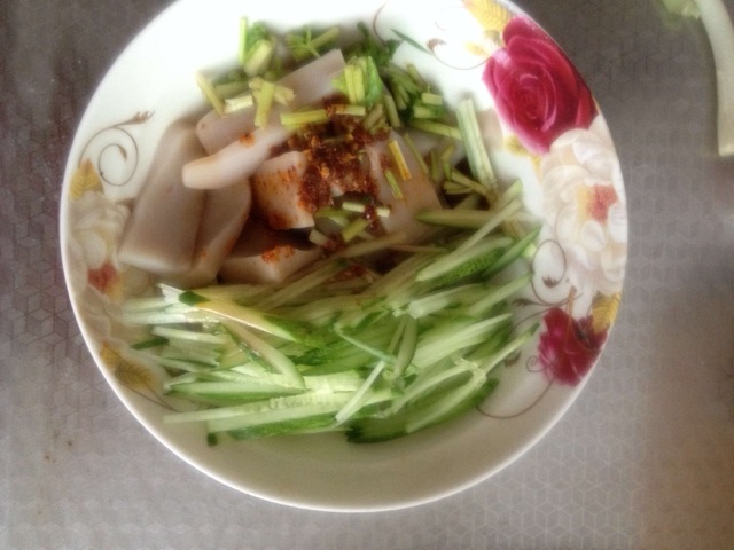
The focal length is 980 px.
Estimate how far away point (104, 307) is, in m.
0.33
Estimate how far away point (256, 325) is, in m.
0.32
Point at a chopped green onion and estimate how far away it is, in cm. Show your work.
Pixel: (437, 128)
Edge pixels: (411, 122), (460, 134)
Size in pixels = sqrt((460 - 411)^2 + (134 - 122)^2) = 50 px
Real size: about 1.8 cm
Distance from the camera = focal length * real size / size in pixels = 980 * 1.8 / 50 = 35.3 cm
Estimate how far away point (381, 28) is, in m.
0.34
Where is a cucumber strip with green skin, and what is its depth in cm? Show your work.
Pixel: (287, 410)
Edge pixels: (207, 424), (390, 392)
Size in pixels = sqrt((390 - 207)^2 + (424 - 392)^2) = 186 px
Real size: about 6.4 cm
Distance from the camera = focal length * real size / size in pixels = 980 * 6.4 / 186 = 33.7 cm
